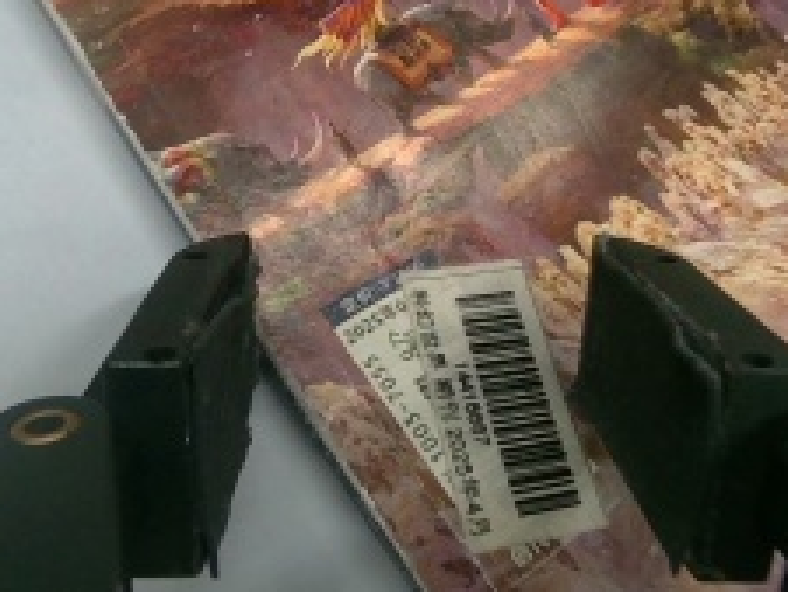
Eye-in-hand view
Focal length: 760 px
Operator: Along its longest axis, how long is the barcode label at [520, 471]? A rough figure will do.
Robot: I'd put the barcode label at [520, 471] at 3 centimeters.
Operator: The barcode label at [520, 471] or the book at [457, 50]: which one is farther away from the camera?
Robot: I think the book.
